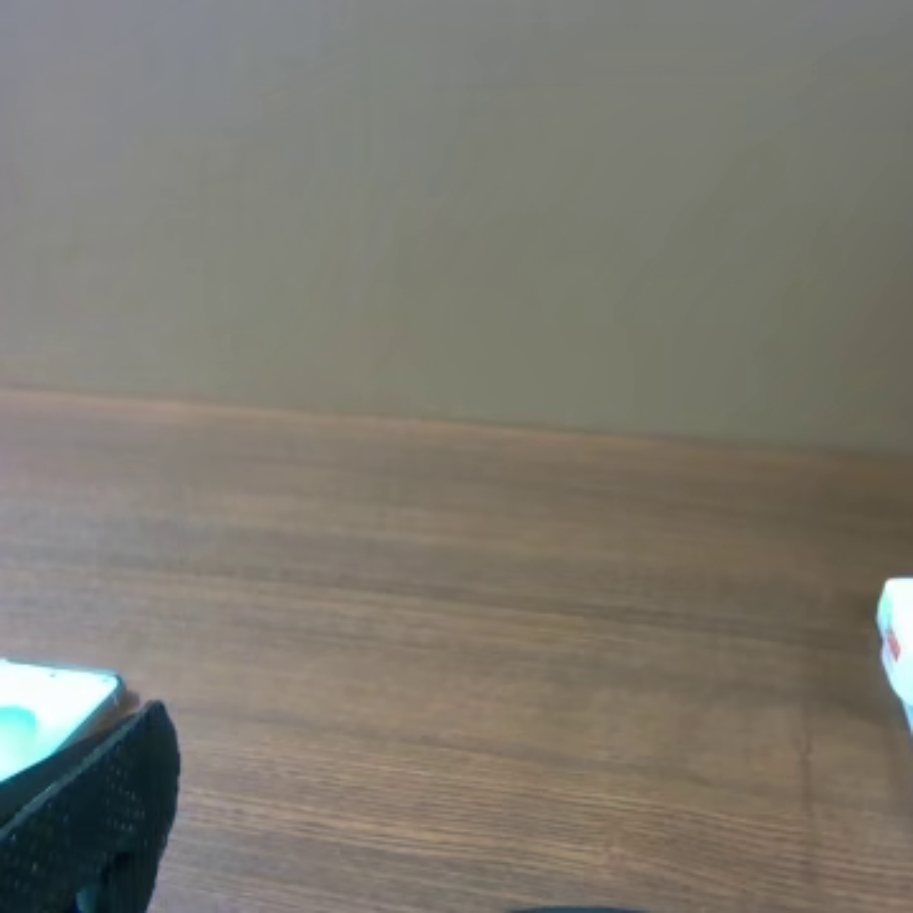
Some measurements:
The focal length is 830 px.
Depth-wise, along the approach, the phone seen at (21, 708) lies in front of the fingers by 19.1 cm.
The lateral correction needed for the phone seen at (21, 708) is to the left.
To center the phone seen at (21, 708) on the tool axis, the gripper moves 23.2 cm left and 16.6 cm down.
